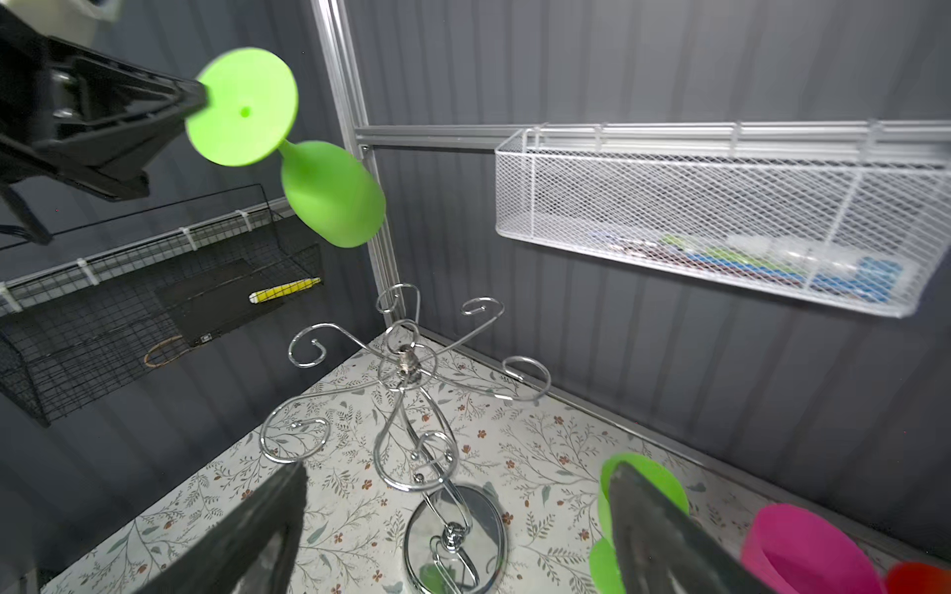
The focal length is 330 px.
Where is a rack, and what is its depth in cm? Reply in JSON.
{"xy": [804, 211], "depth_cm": 28.7}
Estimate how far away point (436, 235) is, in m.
0.76
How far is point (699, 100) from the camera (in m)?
0.38
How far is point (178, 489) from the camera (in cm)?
58.8
